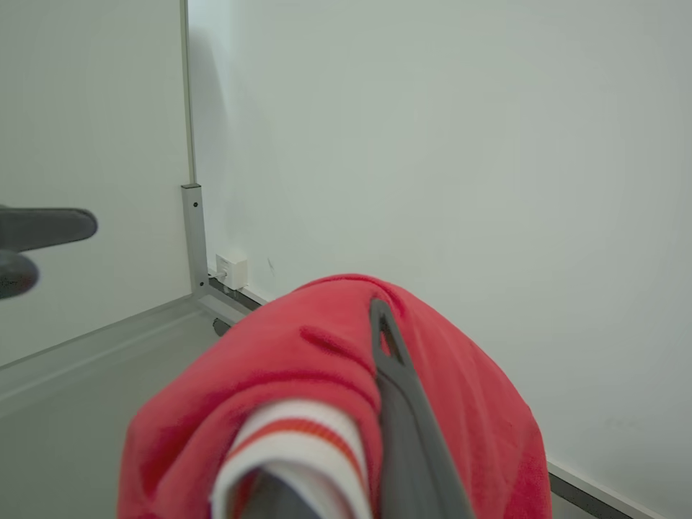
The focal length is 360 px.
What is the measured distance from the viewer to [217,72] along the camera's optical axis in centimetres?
90.1

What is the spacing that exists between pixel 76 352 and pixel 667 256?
1.11 meters

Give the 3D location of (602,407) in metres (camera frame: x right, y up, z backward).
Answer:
(0.419, -0.242, -0.526)

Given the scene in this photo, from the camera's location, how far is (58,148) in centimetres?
65.3

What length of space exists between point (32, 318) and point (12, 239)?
2.491 ft

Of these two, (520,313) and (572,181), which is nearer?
(572,181)

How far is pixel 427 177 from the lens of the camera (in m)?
0.63

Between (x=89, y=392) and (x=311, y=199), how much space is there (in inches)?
24.85

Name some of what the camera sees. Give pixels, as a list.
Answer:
- clothing [295, 367]

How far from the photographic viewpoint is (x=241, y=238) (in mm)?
1016

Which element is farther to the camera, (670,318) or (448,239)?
(448,239)

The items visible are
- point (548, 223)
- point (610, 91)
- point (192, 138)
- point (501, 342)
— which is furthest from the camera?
point (192, 138)

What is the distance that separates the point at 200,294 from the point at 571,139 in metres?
0.90

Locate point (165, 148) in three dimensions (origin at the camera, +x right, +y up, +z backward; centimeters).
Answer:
(-39.6, 24.1, -80.9)

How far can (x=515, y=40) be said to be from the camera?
0.49 m

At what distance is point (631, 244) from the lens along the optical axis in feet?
1.50

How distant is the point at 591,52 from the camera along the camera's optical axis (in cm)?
44.2

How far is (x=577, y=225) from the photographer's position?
496 mm
